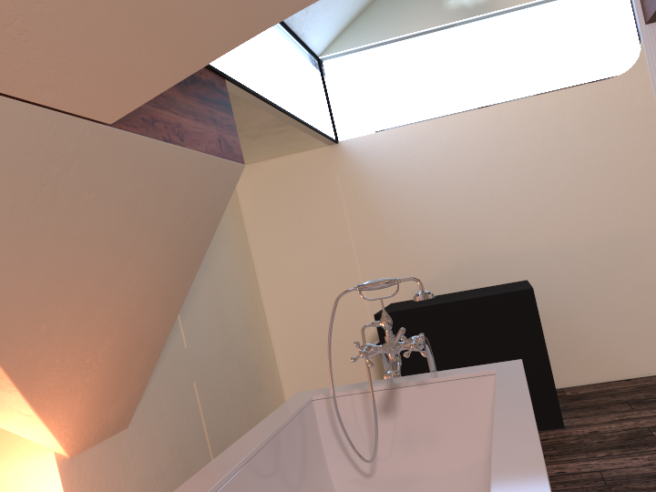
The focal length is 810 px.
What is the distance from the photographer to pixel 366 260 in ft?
18.6

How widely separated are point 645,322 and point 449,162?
64.2 inches

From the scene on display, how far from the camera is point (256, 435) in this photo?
88.5 inches

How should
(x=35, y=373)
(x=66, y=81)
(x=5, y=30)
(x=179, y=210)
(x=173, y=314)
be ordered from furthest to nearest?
1. (x=173, y=314)
2. (x=179, y=210)
3. (x=35, y=373)
4. (x=66, y=81)
5. (x=5, y=30)

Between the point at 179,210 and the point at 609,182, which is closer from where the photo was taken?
the point at 179,210

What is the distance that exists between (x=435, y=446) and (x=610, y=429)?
6.19 feet

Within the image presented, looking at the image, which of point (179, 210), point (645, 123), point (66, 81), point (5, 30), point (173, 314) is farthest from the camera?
point (645, 123)

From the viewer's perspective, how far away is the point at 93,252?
7.73 feet

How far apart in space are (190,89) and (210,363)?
210cm

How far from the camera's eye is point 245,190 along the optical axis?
583 centimetres

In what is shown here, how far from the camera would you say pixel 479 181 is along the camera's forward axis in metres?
5.50

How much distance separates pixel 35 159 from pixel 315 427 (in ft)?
4.40

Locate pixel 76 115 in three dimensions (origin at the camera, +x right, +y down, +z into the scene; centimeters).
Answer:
(-61, -32, 196)

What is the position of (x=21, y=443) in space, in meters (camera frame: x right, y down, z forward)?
(-1.14, 0.73, 2.90)

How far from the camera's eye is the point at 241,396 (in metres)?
4.95

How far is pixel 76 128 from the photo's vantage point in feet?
6.47

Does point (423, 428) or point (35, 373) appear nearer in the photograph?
point (35, 373)

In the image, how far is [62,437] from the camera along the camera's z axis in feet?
9.18

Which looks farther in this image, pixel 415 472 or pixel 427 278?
pixel 427 278

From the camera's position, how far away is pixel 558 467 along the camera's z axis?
3666 mm

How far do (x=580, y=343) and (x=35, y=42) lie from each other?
4536 millimetres

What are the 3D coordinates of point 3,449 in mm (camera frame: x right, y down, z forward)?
(-1213, 760, 2913)

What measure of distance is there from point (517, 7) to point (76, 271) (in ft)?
13.4
